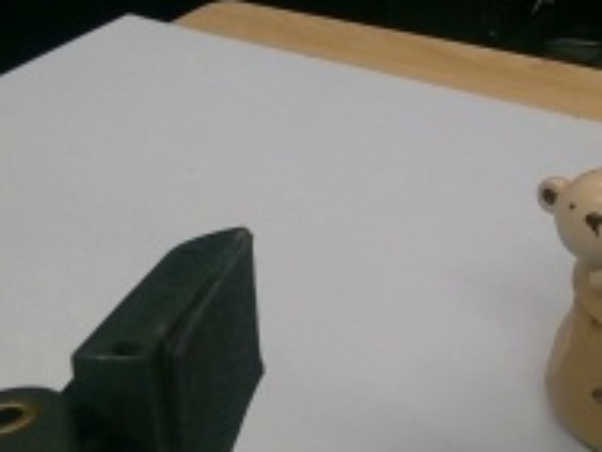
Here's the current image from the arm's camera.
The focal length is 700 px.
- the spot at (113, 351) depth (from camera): 73 mm.
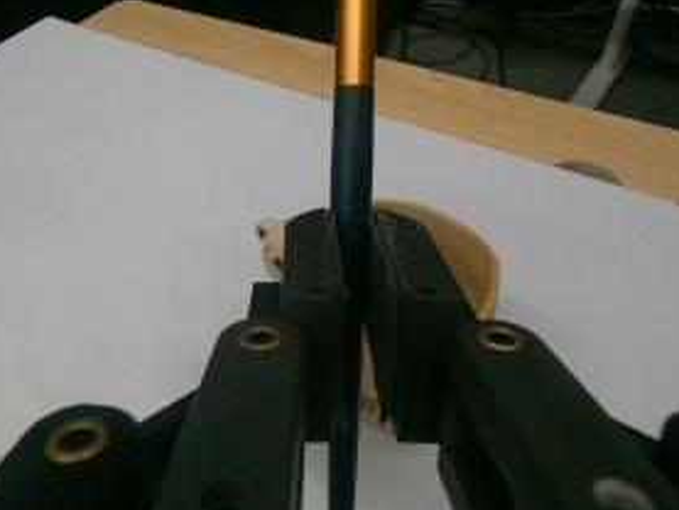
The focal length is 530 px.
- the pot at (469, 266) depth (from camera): 215 mm.
